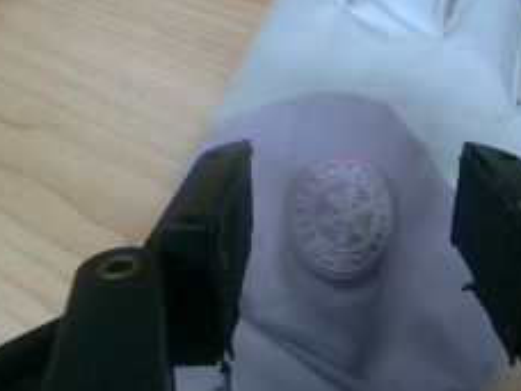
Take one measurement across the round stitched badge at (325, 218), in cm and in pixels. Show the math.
Physical size ≈ 3.0 cm
Opposite edges: (289, 218), (391, 218)
Size in the image = 391 − 289 = 102 px
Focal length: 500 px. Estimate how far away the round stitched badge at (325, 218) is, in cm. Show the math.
Depth = focal length × physical size ÷ size in the image = 500 × 3.0 ÷ 102 = 14.7 cm
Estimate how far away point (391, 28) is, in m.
0.176
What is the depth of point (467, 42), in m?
0.171
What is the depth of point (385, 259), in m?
0.138
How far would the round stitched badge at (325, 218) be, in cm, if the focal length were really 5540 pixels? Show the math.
Depth = focal length × physical size ÷ size in the image = 5540 × 3.0 ÷ 102 = 162.9 cm
